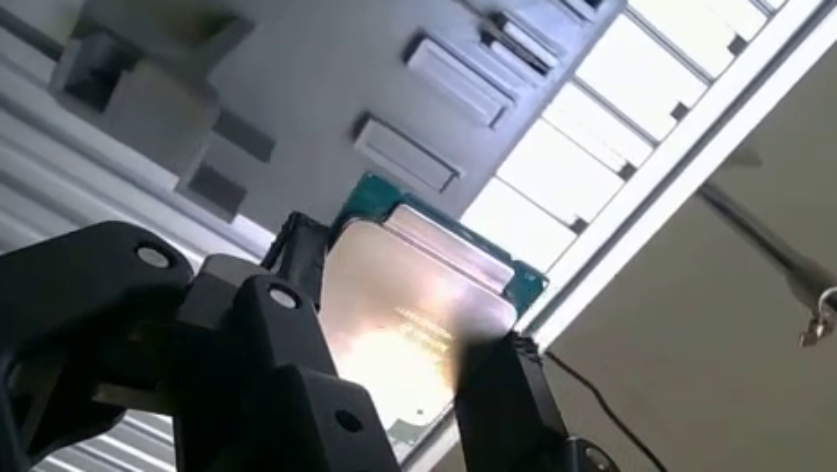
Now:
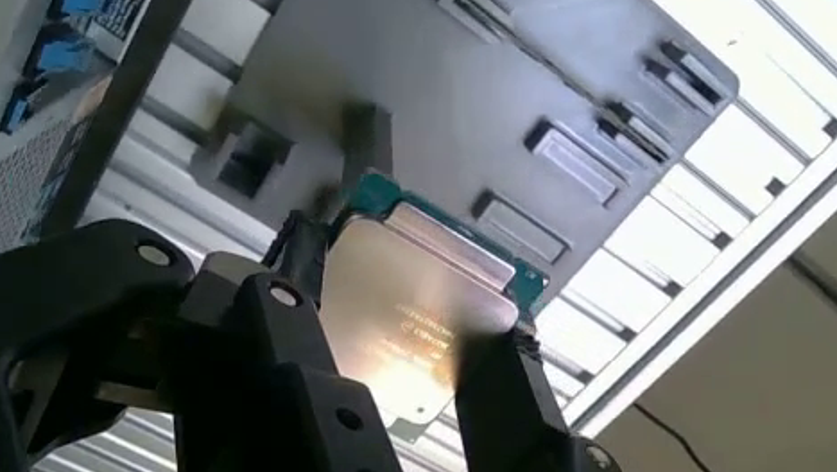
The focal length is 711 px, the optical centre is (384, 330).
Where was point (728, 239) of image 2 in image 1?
[633, 170]
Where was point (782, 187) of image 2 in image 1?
[686, 111]
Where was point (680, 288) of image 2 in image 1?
[586, 224]
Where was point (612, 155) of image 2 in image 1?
[495, 70]
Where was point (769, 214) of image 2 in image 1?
[674, 141]
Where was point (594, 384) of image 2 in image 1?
hidden
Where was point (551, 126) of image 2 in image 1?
[427, 38]
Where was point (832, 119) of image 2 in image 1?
[735, 36]
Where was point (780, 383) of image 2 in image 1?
[754, 367]
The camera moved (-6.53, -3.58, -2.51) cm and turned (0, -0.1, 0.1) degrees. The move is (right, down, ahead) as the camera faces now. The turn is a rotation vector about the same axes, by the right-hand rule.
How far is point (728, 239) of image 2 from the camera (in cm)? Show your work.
In image 1: (633, 170)
Lens distortion: small
Corrected for the turn = (633, 170) rotated by (0, 0.1, -0.1) degrees = (634, 169)
Disparity in x = 634 - 728 = -94 px
Pixels from centre = 634 - 384 = 250 px
Depth = (focal length * move right - pixels from centre * move ahead) / disparity = (711 * (-6.53) - 250 * (-2.51)) / (-94) = (-4642.83 - (-627.5)) / (-94) = -4015.33 / (-94) = 42.7 cm
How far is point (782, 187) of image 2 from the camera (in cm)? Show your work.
In image 1: (686, 111)
Lens distortion: small
Corrected for the turn = (686, 111) rotated by (0, 0.1, -0.1) degrees = (687, 110)
Disparity in x = 687 - 782 = -95 px
Pixels from centre = 687 - 384 = 303 px
Depth = (focal length * move right - pixels from centre * move ahead) / disparity = (711 * (-6.53) - 303 * (-2.51)) / (-95) = (-4642.83 - (-760.53)) / (-95) = -3882.3 / (-95) = 40.9 cm
